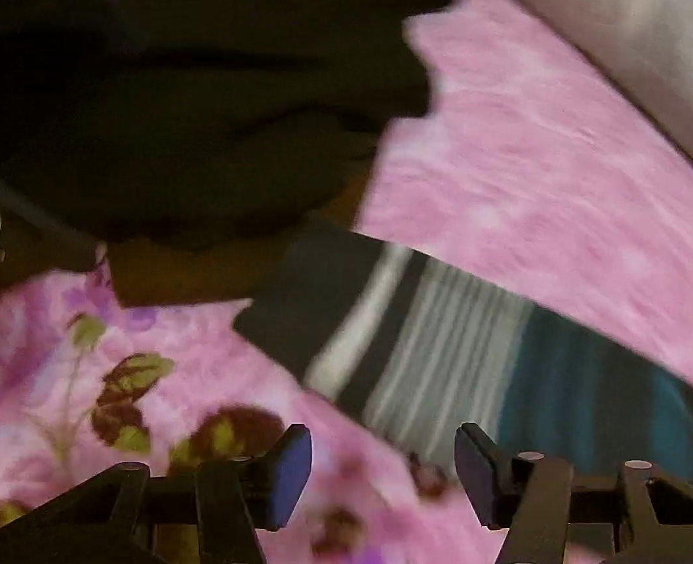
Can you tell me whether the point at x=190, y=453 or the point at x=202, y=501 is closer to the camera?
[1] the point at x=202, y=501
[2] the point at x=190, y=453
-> [1]
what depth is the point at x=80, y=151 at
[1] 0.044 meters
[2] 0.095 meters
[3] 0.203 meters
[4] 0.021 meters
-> [3]
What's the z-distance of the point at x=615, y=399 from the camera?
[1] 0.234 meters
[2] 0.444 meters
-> [1]
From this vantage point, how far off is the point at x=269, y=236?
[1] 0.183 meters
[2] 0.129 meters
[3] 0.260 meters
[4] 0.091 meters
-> [3]
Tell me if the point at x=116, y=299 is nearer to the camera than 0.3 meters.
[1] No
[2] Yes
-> [2]
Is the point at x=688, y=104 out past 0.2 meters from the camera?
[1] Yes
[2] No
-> [1]
